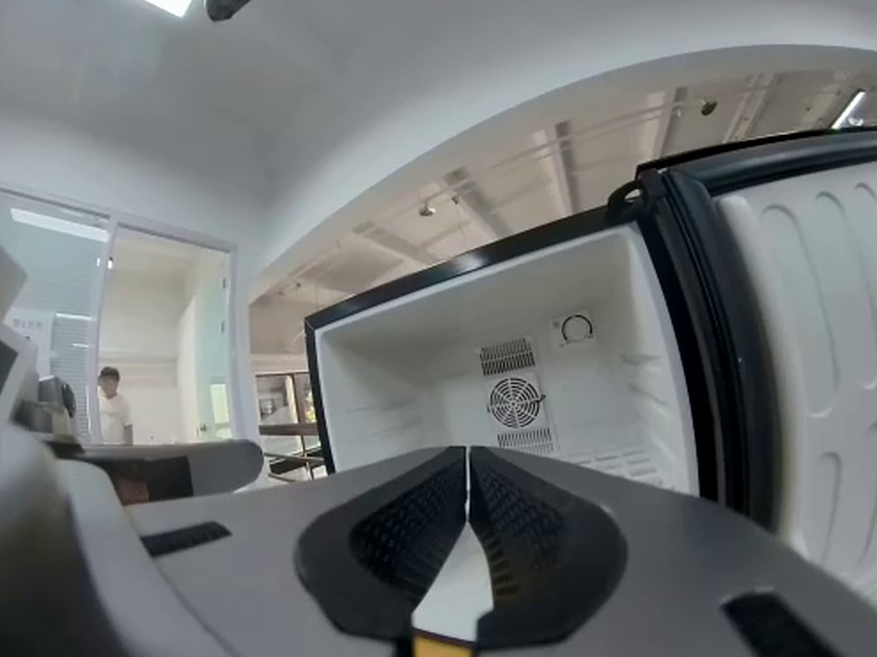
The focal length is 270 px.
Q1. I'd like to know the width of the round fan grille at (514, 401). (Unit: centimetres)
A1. approximately 7.9 centimetres

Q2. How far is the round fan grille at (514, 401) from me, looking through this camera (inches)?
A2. approximately 16.0 inches

